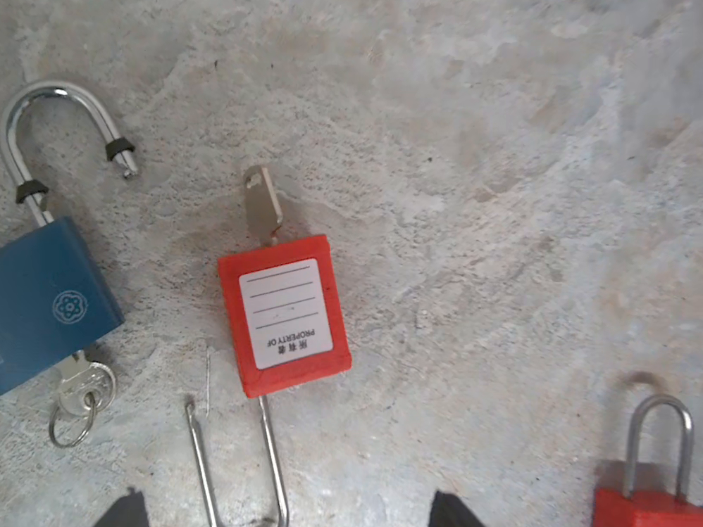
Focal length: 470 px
**If the gripper were to line up with the open blue padlock at (32, 303), would it shift left or right?**
left

**how far do the fingers have to go forward to get to the open red padlock at (286, 315)
Measure in inches. Digits only.**
2.8

**How far away along the pointing direction is the open blue padlock at (32, 303) from the gripper fingertips, in inches? Digits only.**
2.6

